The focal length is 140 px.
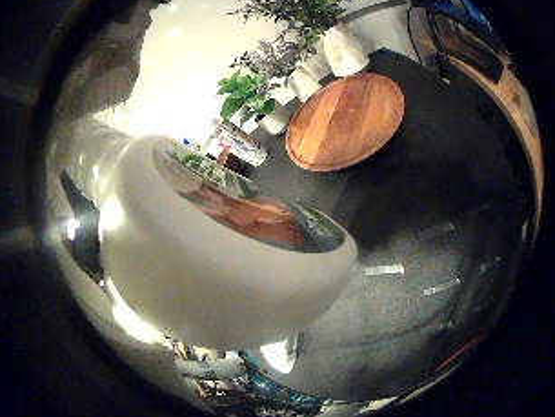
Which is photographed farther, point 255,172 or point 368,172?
point 255,172

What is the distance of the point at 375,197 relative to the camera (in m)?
0.167

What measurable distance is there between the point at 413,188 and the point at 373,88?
201mm

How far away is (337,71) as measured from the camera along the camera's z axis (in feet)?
0.668

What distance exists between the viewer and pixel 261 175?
0.410 meters

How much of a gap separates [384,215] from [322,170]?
114mm

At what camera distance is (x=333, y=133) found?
20.2 centimetres

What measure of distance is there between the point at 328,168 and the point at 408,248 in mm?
159

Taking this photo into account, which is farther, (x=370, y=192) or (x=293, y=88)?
(x=293, y=88)

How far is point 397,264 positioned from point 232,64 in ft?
1.679

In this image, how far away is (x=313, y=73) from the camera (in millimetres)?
317

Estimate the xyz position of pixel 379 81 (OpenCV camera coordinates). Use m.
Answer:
(0.190, -0.232, 0.137)

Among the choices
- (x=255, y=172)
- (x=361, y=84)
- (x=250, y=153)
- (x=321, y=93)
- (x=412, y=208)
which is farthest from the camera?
(x=255, y=172)

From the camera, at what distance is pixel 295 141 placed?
0.274 meters

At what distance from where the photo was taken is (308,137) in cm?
24.8

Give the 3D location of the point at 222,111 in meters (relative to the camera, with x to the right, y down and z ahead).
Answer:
(-0.153, -0.243, 0.291)

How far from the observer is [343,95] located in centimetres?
20.2

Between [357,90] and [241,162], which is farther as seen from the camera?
[241,162]

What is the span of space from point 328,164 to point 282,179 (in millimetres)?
147

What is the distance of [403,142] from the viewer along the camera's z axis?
0.139m

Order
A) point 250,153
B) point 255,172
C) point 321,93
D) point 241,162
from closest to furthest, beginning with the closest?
point 321,93
point 250,153
point 255,172
point 241,162

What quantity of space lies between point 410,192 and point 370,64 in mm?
401

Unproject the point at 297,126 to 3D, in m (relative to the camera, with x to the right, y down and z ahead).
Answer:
(0.045, -0.194, 0.284)
